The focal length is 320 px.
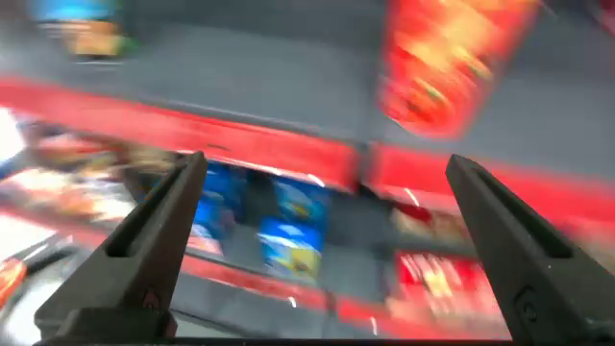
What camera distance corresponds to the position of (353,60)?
14.80 inches

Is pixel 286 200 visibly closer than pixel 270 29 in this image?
No

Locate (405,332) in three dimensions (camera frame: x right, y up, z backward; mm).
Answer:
(167, -274, -535)

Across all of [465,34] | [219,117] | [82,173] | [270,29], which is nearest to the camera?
[465,34]

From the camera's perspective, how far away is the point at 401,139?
1.014ft

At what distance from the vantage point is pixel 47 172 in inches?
24.31

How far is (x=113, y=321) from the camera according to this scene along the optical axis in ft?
0.197

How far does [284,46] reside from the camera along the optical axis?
38.7cm

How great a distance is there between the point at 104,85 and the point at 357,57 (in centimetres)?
28.4

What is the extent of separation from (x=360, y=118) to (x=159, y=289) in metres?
0.271

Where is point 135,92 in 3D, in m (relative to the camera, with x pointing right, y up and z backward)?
(-0.179, 0.082, -0.326)

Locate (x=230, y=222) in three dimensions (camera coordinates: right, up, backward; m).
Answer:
(-0.148, -0.098, -0.608)

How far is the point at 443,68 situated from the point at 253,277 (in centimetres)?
47.7

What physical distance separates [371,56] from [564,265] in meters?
0.348

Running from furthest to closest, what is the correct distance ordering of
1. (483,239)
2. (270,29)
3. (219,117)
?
(270,29) > (219,117) > (483,239)

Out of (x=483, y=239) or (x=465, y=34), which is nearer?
(x=483, y=239)

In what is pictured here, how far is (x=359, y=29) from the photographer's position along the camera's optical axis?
41.6cm

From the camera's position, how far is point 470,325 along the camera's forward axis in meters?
0.524

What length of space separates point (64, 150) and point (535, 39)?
82.7 cm

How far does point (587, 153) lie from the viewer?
299 mm

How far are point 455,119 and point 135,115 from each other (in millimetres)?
317

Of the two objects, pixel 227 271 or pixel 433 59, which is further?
pixel 227 271

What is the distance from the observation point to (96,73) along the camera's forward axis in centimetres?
34.1
